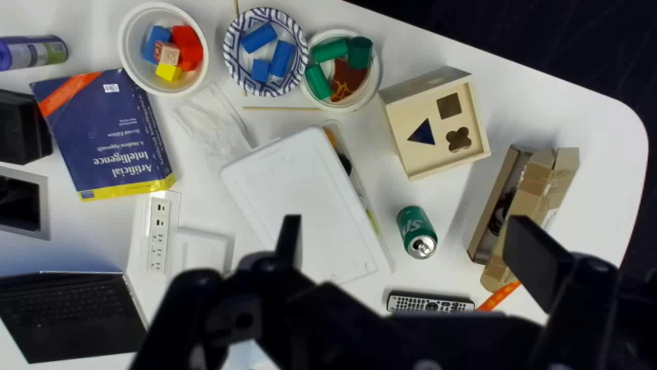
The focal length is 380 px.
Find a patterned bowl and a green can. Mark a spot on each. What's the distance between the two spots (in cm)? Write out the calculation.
Patterned bowl: at (234, 57), depth ≈ 69.1 cm
Green can: at (412, 223), depth ≈ 75.4 cm
Gap in the image plane ≈ 46.2 cm
Depth gap = 75.4 - 69.1 = 6.3 cm
Straight-line distance = √(gap in the image plane² + depth gap²) = √(46.2² + 6.3²) = 46.6 cm
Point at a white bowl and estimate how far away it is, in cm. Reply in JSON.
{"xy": [136, 67], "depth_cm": 67.6}
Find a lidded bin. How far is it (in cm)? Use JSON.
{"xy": [303, 200], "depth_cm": 68.4}
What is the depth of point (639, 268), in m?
1.79
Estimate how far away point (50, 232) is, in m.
0.86
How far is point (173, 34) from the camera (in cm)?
67.5
